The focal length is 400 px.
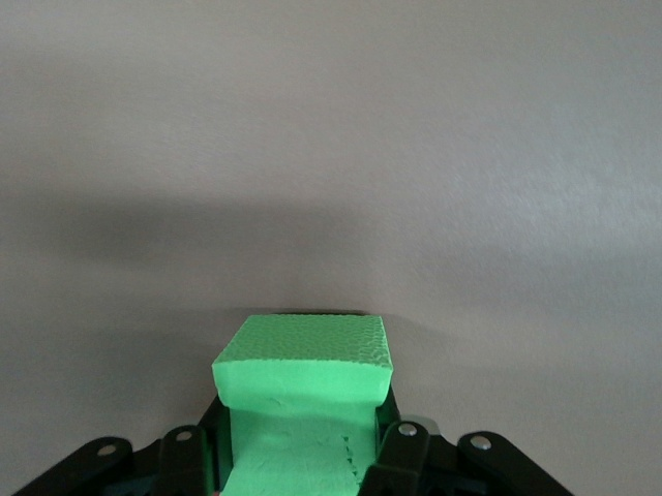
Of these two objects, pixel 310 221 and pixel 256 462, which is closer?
pixel 256 462

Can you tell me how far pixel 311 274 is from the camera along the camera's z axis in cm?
19.5

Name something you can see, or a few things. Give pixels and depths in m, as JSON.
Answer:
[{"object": "green block", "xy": [303, 362], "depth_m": 0.124}]

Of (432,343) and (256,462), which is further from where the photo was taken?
(432,343)

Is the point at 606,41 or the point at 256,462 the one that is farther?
the point at 606,41

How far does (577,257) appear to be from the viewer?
0.185m

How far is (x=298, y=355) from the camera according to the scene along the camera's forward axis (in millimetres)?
127

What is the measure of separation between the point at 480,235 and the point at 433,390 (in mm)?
79

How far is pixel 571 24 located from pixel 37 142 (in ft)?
0.855

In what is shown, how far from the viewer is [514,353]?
19.2cm

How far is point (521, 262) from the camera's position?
188 millimetres

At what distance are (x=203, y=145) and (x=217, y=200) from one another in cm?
2.8

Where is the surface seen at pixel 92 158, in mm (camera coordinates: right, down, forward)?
(-121, -46, 199)

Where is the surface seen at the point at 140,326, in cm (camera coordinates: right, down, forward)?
(-10.0, 3.9, 20.5)

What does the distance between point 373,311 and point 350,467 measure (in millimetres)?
79

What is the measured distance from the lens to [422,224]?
190mm

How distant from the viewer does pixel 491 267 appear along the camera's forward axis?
18.9cm

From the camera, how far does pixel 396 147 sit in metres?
0.187
